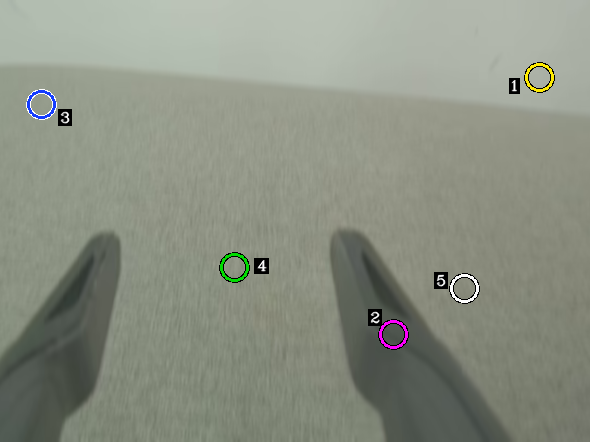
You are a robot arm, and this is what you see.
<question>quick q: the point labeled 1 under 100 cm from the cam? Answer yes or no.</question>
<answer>Yes.</answer>
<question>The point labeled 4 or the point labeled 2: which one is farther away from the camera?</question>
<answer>The point labeled 4.</answer>
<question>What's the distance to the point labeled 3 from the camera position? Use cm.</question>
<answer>38.5 cm.</answer>
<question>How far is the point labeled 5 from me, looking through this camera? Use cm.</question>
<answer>26.0 cm.</answer>
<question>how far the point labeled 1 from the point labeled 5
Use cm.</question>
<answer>50.2 cm.</answer>
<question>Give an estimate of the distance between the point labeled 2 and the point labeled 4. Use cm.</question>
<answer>17.4 cm.</answer>
